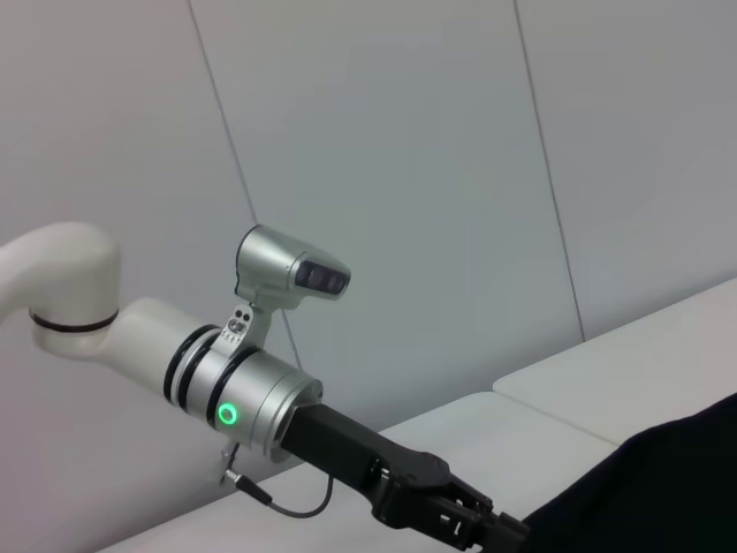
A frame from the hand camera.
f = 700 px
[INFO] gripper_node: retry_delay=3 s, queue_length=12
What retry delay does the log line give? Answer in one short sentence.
The retry delay is 3 s.
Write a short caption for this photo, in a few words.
Robot arm against a plain wall
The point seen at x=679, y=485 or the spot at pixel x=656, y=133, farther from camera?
The spot at pixel x=656, y=133.
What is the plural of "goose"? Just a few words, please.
Geese
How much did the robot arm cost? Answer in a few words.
Can't tell from the photo.
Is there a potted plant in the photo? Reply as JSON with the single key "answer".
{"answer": "no"}
